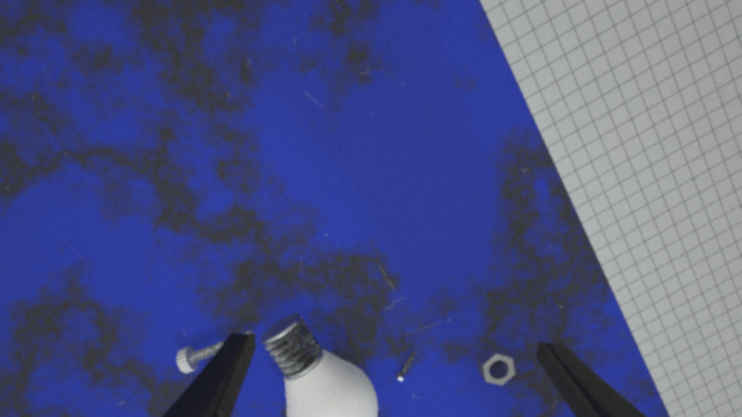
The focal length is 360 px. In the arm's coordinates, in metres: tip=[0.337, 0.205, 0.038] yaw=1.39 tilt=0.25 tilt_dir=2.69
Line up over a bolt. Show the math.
Bolt: pixel (406, 366)
Going straight down, the gripper lands at: (358, 255)
Gap right in the image ≈ 0.033 m
Gap up in the image ≈ -0.071 m
Image right, in the arm's axes = (cos(yaw), sin(yaw)) = (cos(1.39), sin(1.39)) = (0.180, 0.984)
Image up, in the arm's axes = (-sin(yaw), cos(yaw)) = (-0.984, 0.180)
Move = gap right × image right + gap up × image up = 0.033 × (0.180, 0.984) + (-0.071) × (-0.984, 0.180) = (0.076, 0.020) m
New position = tip + move = (0.337, 0.205) + (0.076, 0.020) = (0.413, 0.225) m
Length of the move = √(0.076² + 0.020²) = 0.079 m
Lined up before moving (within 0.02 m)? 0.079 ≥ 0.02, so no
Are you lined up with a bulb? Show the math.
Bulb: pixel (321, 392)
Going straight down, the gripper lands at: (358, 255)
Gap right in the image ≈ -0.021 m
Gap up in the image ≈ -0.064 m
Image right, in the arm's axes = (cos(yaw), sin(yaw)) = (cos(1.39), sin(1.39)) = (0.180, 0.984)
Image up, in the arm's axes = (-sin(yaw), cos(yaw)) = (-0.984, 0.180)
Move = gap right × image right + gap up × image up = -0.021 × (0.180, 0.984) + (-0.064) × (-0.984, 0.180) = (0.059, -0.032) m
New position = tip + move = (0.337, 0.205) + (0.059, -0.032) = (0.396, 0.173) m
Length of the move = √(0.059² + (-0.032)²) = 0.067 m
Lined up (within 0.02 m)? 0.067 ≥ 0.02, so no
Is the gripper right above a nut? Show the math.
Nut: pixel (498, 372)
Going straight down, the gripper lands at: (358, 255)
Gap right in the image ≈ 0.094 m
Gap up in the image ≈ -0.075 m
Image right, in the arm's axes = (cos(yaw), sin(yaw)) = (cos(1.39), sin(1.39)) = (0.180, 0.984)
Image up, in the arm's axes = (-sin(yaw), cos(yaw)) = (-0.984, 0.180)
Move = gap right × image right + gap up × image up = 0.094 × (0.180, 0.984) + (-0.075) × (-0.984, 0.180) = (0.091, 0.079) m
New position = tip + move = (0.337, 0.205) + (0.091, 0.079) = (0.428, 0.284) m
Length of the move = √(0.091² + 0.079²) = 0.121 m
Lined up (within 0.02 m)? 0.121 ≥ 0.02, so no
